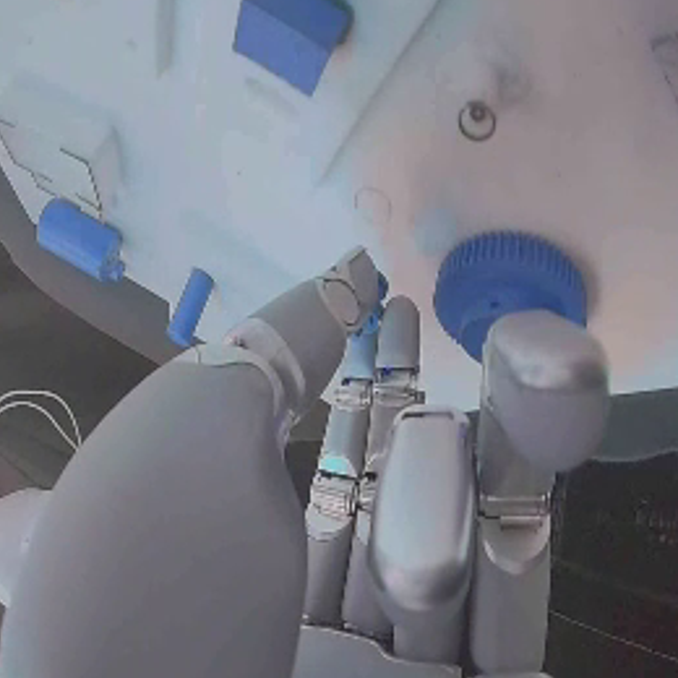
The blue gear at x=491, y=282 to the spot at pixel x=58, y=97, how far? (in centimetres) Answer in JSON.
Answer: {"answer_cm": 20.5}
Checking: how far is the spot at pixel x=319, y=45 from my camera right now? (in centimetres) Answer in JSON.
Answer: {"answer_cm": 7.1}
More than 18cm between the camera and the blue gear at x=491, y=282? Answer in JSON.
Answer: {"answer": false}
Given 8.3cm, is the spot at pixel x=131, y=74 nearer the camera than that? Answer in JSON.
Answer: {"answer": false}
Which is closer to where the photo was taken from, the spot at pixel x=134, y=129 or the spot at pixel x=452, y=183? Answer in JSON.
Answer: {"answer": "spot at pixel x=452, y=183"}
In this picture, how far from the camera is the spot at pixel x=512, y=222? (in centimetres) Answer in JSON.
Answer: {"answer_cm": 11.7}
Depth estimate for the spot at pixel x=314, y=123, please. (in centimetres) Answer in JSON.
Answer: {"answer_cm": 11.2}
